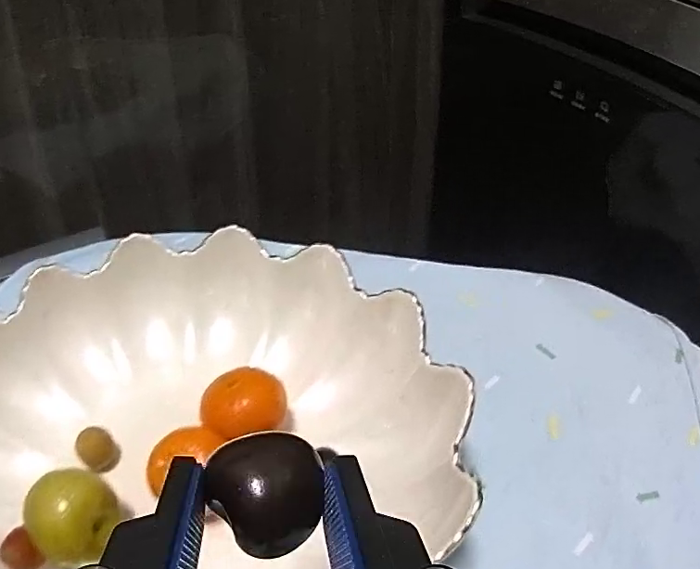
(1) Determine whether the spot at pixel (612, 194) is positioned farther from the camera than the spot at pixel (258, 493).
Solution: yes
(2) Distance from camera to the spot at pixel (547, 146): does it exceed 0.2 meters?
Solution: yes
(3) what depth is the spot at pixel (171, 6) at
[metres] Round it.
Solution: 0.48 meters
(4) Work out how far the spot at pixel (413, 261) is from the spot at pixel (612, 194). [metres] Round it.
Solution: 0.20 meters
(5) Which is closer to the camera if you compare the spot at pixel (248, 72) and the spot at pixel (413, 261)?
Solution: the spot at pixel (413, 261)
